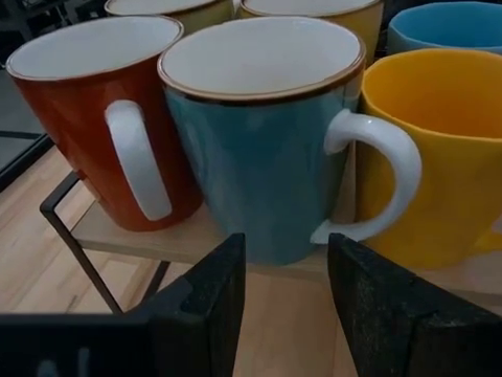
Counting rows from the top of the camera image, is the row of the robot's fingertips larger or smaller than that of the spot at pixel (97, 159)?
Larger.
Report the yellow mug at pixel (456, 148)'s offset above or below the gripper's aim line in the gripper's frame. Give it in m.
Up 0.027 metres.
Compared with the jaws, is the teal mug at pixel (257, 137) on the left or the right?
Left.
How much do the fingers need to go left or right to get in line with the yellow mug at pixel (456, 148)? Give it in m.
Right 0.064 metres.
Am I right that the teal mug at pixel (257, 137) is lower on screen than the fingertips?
No.
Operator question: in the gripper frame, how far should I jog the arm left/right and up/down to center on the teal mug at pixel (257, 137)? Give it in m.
Left 0.011 metres, up 0.030 metres.
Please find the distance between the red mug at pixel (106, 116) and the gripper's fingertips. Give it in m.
0.108 metres.
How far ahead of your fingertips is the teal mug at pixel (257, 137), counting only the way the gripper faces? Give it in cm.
3.7 centimetres.
